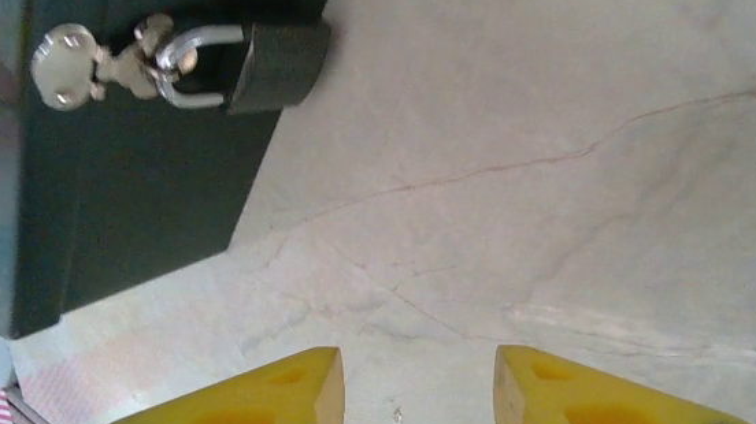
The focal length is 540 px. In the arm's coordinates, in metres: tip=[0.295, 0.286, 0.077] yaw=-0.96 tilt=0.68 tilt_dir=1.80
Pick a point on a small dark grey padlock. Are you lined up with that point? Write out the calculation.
Small dark grey padlock: pixel (281, 67)
Spot straight below the gripper: (563, 256)
Error right in the picture ≈ -0.082 m
Error up in the picture ≈ 0.050 m
Picture right, in the arm's axes = (cos(yaw), sin(yaw)) = (cos(-0.96), sin(-0.96)) = (0.574, -0.819)
Picture up, in the arm's axes = (-sin(yaw), cos(yaw)) = (0.819, 0.574)
Move = error right × picture right + error up × picture up = -0.082 × (0.574, -0.819) + 0.050 × (0.819, 0.574) = (-0.006, 0.096) m
New position = tip + move = (0.295, 0.286) + (-0.006, 0.096) = (0.289, 0.382) m
Distance to move = √((-0.006)² + 0.096²) = 0.096 m
Lined up (within 0.02 m)? 0.096 ≥ 0.02, so no
